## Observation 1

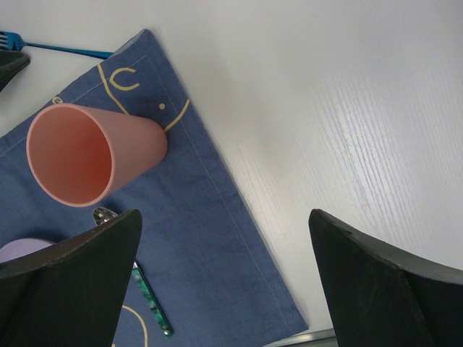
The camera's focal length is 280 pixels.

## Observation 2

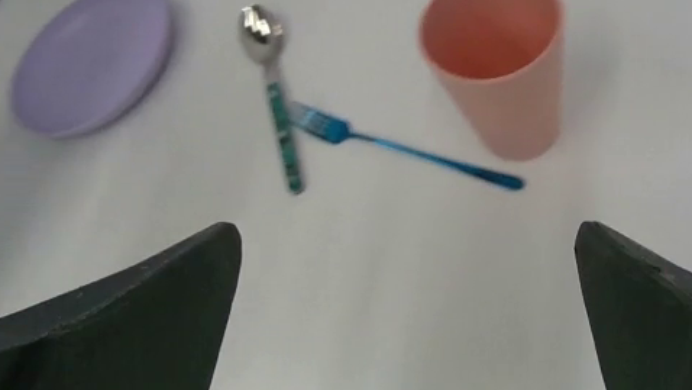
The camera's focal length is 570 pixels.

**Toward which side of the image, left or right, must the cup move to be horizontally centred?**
Left.

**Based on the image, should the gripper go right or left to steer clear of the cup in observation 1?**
Right.

